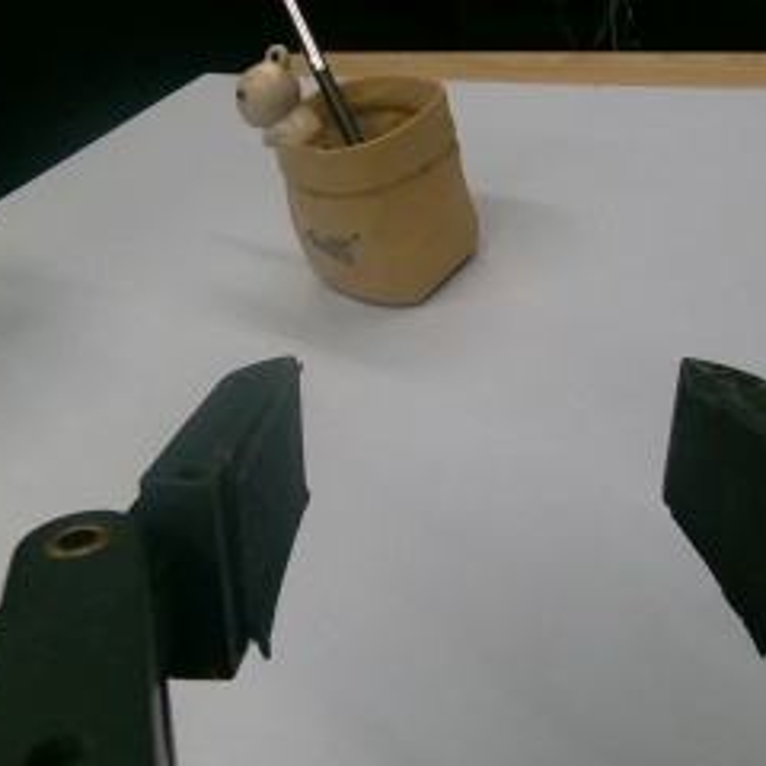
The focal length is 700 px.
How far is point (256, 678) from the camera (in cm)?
19.8
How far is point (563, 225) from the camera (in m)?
0.324
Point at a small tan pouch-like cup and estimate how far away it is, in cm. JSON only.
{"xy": [378, 196], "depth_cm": 26.9}
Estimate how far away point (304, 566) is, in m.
0.222
